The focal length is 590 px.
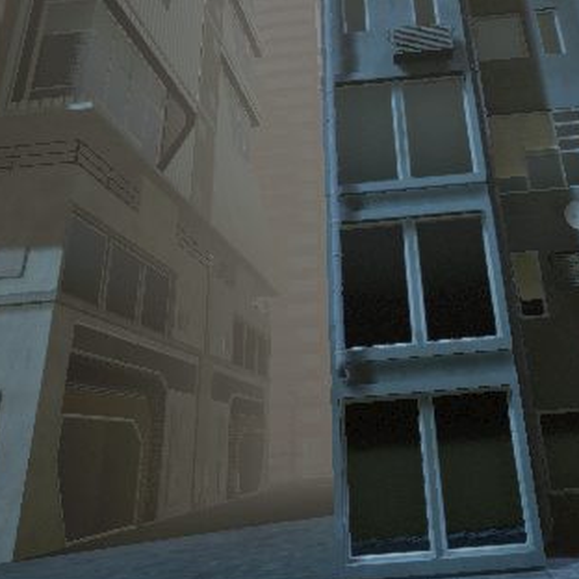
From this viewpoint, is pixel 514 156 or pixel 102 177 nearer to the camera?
pixel 514 156

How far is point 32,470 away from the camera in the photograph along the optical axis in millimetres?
17062

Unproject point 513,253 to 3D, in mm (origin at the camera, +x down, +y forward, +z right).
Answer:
(-716, 11525, 4529)

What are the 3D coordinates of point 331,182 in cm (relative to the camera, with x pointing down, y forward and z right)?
(-196, 1065, 78)

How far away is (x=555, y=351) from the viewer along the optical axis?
10872 mm

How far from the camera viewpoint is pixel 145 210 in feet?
76.9

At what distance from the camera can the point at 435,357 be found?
32.5 feet

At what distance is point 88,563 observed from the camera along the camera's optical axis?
1484cm

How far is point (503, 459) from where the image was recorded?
947cm

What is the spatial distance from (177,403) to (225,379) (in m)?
6.43

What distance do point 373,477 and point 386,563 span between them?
1.13 metres

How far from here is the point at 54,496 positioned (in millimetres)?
17991

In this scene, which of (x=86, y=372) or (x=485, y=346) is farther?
(x=86, y=372)

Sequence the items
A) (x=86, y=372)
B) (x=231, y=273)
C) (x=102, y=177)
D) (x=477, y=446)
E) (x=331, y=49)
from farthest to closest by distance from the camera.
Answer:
1. (x=231, y=273)
2. (x=102, y=177)
3. (x=86, y=372)
4. (x=331, y=49)
5. (x=477, y=446)

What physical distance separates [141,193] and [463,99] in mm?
14985

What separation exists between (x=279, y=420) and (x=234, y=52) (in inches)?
1826

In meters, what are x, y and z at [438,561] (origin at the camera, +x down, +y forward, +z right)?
(3.82, 9.18, 2.23)

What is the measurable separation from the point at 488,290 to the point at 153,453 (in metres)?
16.9

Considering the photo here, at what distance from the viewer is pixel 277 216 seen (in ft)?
257

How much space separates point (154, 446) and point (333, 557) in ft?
43.3

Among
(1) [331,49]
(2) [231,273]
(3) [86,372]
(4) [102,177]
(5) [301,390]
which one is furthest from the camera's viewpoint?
(5) [301,390]

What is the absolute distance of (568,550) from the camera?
1013 centimetres
